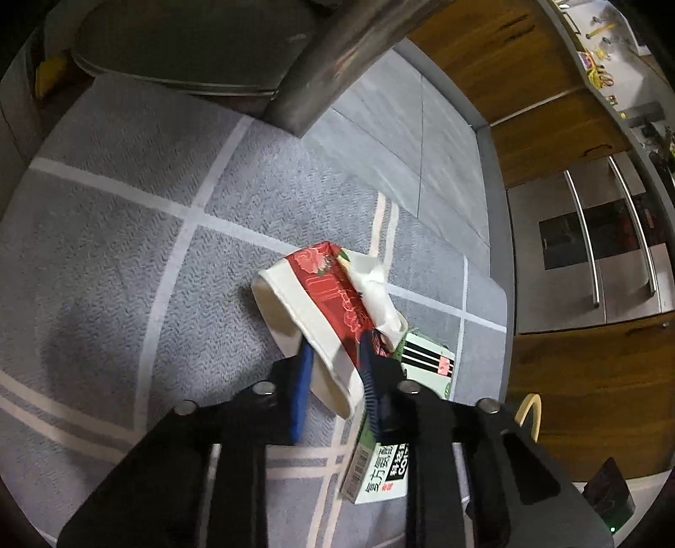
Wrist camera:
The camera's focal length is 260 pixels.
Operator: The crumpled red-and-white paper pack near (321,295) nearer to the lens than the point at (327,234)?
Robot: Yes
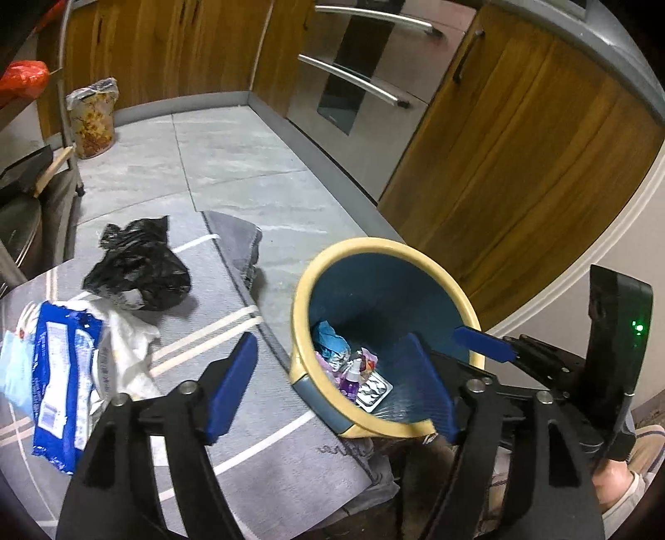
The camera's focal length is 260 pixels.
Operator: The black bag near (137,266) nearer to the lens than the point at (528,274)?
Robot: Yes
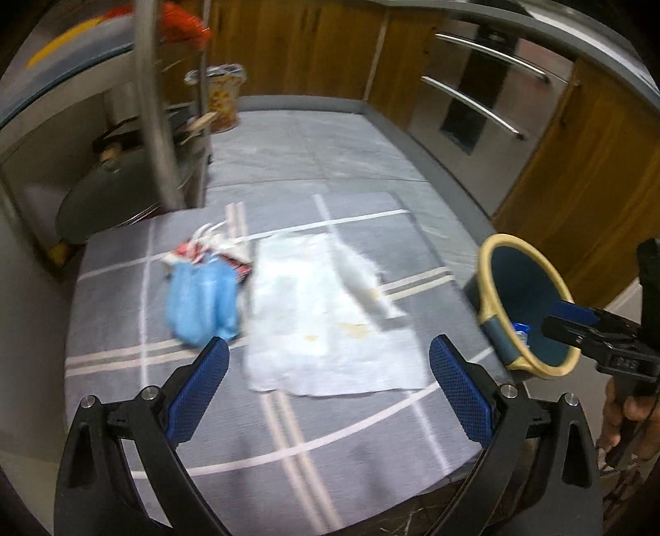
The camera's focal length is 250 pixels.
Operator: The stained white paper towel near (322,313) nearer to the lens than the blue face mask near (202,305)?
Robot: No
